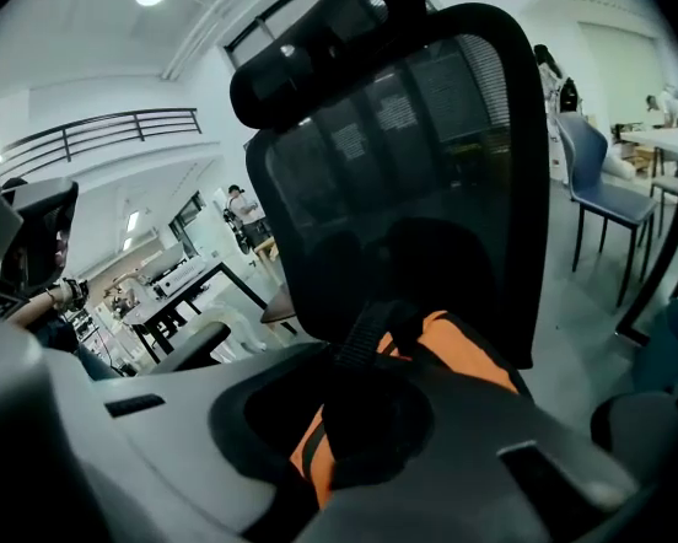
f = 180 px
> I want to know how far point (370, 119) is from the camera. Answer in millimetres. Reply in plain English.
Point (370, 119) lies at roughly 211 millimetres from the camera.
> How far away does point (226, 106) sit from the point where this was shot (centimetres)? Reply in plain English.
Seen from the camera, point (226, 106) lies at a depth of 238.8 centimetres.
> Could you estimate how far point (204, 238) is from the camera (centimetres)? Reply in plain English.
The camera sees point (204, 238) at a depth of 480.4 centimetres.
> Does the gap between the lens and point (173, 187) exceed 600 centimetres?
No.
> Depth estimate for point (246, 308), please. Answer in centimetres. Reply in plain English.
From the viewpoint of this photo, point (246, 308) is 236.1 centimetres away.
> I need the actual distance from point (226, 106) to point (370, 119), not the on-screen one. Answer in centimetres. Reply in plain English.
The straight-line distance between point (226, 106) and point (370, 119) is 427.5 centimetres.
